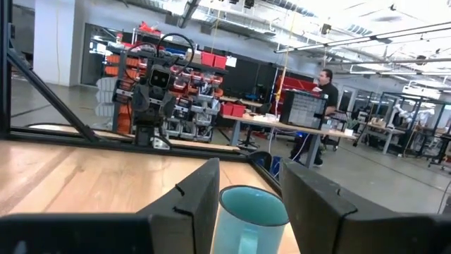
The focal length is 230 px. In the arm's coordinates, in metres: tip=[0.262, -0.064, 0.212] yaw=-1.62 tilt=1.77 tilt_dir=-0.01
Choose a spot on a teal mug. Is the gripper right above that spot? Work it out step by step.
Teal mug: at (244, 224)
Where the gripper would land: below the image
Error right in the image ≈ 0.040 m
Error up in the image ≈ 0.166 m
Image right, in the arm's axes = (cos(yaw), sin(yaw)) = (cos(-1.62), sin(-1.62)) = (-0.049, -0.999)
Image up, in the arm's axes = (-sin(yaw), cos(yaw)) = (0.999, -0.049)
Move = error right × image right + error up × image up = 0.040 × (-0.049, -0.999) + 0.166 × (0.999, -0.049) = (0.164, -0.048) m
Goal = tip + move = (0.262, -0.064) + (0.164, -0.048) = (0.426, -0.112) m
Distance to move = √(0.164² + (-0.048)²) = 0.171 m
Lined up (within 0.02 m)? 0.171 ≥ 0.02, so no
